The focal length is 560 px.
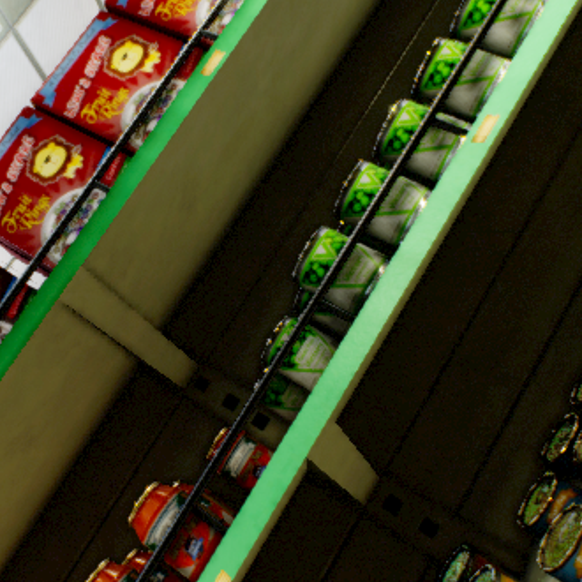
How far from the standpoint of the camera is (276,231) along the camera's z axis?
182 centimetres

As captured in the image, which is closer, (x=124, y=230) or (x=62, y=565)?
(x=124, y=230)

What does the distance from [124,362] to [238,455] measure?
1.42 ft

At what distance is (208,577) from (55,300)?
1.99ft

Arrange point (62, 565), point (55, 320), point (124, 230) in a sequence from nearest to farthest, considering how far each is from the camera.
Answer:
1. point (55, 320)
2. point (124, 230)
3. point (62, 565)

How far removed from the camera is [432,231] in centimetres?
113

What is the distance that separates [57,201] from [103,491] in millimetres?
851

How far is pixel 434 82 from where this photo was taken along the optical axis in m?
1.38

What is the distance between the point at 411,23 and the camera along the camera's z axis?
2061mm

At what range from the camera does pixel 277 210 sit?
1.85 m

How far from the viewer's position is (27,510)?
1.44 m

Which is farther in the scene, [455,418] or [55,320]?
[455,418]

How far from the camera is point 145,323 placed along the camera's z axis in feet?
4.51

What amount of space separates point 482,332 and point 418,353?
18 cm

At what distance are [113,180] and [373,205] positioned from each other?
586mm

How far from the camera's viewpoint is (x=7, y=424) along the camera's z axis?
45.2 inches

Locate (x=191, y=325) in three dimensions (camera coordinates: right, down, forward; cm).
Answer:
(-32, 11, 172)

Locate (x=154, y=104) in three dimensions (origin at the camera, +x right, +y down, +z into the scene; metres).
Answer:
(-0.34, -0.45, 1.35)

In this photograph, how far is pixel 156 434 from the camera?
162 cm

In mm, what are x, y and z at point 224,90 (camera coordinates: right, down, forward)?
(-165, -473, 1348)

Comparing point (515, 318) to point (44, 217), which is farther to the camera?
point (515, 318)

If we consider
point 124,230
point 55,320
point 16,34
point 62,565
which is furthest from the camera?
point 16,34

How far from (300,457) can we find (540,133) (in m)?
1.39
